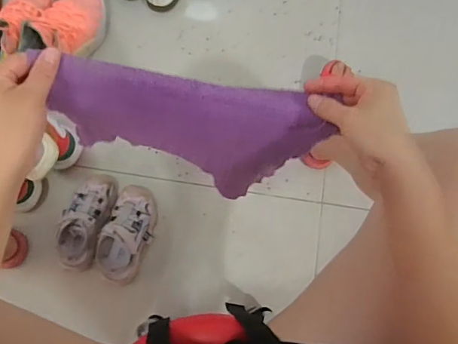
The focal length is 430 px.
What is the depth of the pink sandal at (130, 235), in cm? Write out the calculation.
Endpoints: (147, 188), (107, 279)
Actual size ≈ 20.4 cm
Apparent size = √((147 − 107)² + (279 − 188)²) = 99 px
Distance = focal length × actual size ÷ apparent size = 430 × 20.4 ÷ 99 = 88.6 cm
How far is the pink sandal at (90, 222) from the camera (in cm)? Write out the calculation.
Endpoints: (102, 174), (65, 267)
Actual size ≈ 21.0 cm
Apparent size = √((102 − 65)² + (267 − 174)²) = 100 px
Distance = focal length × actual size ÷ apparent size = 430 × 21.0 ÷ 100 = 90.3 cm
